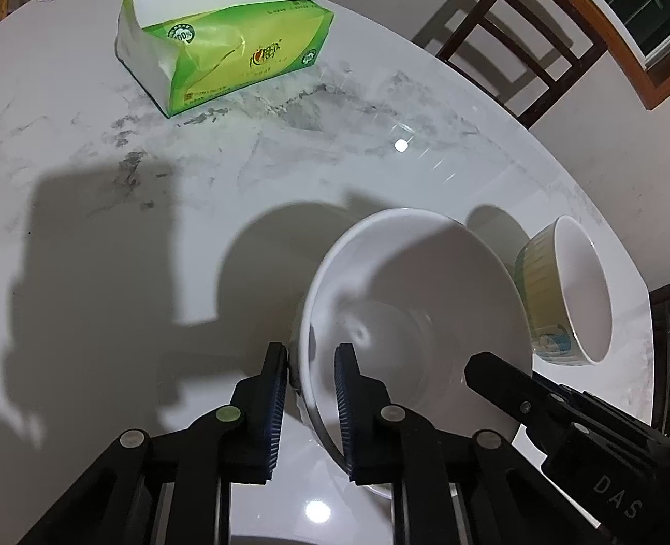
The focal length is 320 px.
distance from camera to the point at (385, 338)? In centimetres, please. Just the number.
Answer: 16.5
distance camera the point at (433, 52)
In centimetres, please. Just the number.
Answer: 76.8
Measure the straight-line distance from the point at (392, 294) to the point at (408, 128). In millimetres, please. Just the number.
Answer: 159
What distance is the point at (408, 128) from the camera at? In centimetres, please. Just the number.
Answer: 24.6
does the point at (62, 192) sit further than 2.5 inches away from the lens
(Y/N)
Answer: Y
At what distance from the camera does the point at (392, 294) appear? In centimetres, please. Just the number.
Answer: 16.4
